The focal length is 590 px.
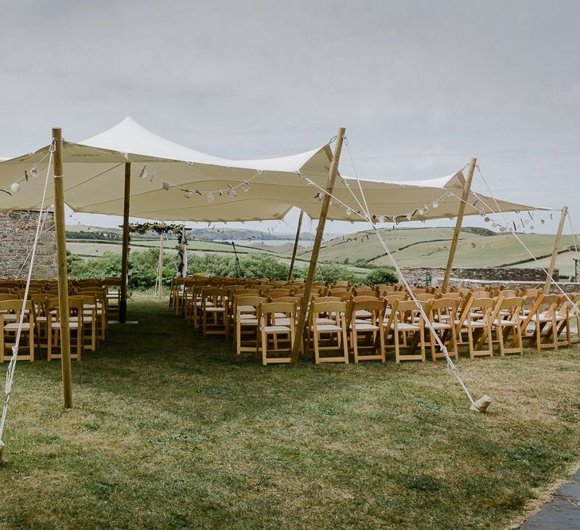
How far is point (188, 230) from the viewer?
18359 mm

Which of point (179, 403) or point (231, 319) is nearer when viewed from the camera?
point (179, 403)

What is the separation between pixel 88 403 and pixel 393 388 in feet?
10.2

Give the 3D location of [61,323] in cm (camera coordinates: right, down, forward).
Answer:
(-206, 52, 535)

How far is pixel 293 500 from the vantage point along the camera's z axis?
351 centimetres

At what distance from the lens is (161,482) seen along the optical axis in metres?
3.71

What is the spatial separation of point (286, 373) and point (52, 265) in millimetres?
13306

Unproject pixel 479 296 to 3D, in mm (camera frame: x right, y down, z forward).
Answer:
(3001, 504, 9391)

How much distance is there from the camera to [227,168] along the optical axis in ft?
25.3

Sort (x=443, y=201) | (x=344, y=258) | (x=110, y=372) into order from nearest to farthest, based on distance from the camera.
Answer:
(x=110, y=372)
(x=443, y=201)
(x=344, y=258)

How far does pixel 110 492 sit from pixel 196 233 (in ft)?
54.3

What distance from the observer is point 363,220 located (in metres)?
15.5

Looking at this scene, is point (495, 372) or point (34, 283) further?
point (34, 283)

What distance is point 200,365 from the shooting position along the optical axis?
741 cm

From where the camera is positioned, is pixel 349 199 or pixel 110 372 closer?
pixel 110 372

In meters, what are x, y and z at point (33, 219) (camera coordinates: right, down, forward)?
(-7.64, -1.35, 17.61)

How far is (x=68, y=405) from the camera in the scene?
5.31 meters

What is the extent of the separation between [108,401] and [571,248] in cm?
2116

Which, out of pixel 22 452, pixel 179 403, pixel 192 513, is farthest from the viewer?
pixel 179 403

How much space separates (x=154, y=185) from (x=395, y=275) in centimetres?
1098

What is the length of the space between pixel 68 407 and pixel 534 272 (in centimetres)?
1744

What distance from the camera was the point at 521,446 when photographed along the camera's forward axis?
4605mm

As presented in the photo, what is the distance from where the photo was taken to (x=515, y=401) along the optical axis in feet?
19.6
